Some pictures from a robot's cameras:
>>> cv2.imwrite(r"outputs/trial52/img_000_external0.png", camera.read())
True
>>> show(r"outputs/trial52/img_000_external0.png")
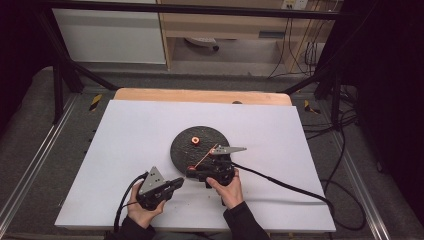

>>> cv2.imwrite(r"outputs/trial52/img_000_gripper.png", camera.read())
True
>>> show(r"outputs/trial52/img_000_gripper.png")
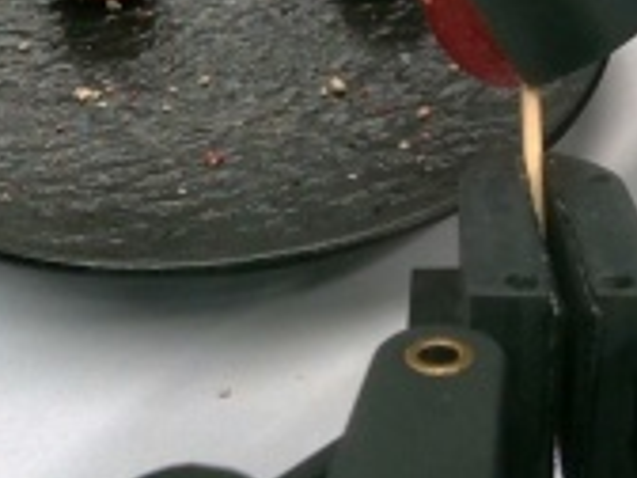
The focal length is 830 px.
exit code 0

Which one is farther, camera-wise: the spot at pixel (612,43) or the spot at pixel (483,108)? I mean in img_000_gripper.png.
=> the spot at pixel (483,108)
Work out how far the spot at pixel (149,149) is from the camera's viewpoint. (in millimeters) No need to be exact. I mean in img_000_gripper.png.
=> about 199 mm
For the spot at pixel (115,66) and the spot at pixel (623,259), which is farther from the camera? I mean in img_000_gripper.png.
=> the spot at pixel (115,66)
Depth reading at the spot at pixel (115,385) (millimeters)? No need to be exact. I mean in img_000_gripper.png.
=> about 174 mm
